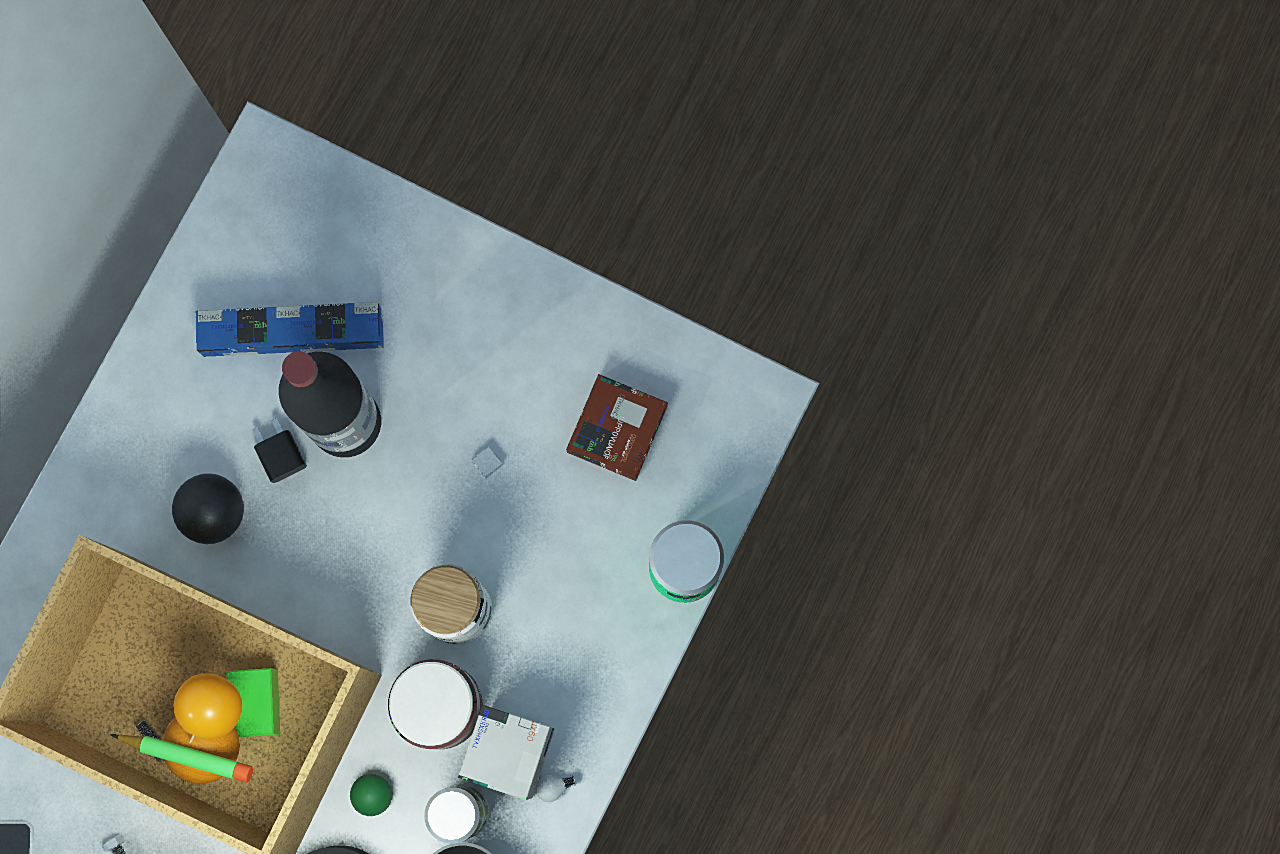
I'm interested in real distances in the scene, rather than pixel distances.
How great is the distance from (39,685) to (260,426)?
0.35 meters

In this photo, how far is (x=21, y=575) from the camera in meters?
2.13

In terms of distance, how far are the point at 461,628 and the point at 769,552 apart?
0.83m

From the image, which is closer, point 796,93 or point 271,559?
point 271,559

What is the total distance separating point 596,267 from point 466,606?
36.00 inches

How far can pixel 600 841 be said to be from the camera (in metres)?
2.68

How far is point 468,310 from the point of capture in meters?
2.18

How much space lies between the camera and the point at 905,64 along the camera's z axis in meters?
2.85

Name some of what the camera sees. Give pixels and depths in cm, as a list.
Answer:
- bottle (329, 403): 194.1 cm
- block (487, 462): 213.6 cm

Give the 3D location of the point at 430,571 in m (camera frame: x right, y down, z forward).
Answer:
(-0.203, 0.140, 1.990)

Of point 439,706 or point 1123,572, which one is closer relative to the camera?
point 439,706

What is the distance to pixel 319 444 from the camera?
82.05 inches

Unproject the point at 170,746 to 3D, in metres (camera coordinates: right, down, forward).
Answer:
(-0.453, 0.308, 1.982)

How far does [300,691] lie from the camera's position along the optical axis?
2.11m

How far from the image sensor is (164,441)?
2155 millimetres

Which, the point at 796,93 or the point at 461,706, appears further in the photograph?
the point at 796,93

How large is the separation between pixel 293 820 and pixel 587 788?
30.6cm

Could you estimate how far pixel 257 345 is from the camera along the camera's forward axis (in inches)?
83.98
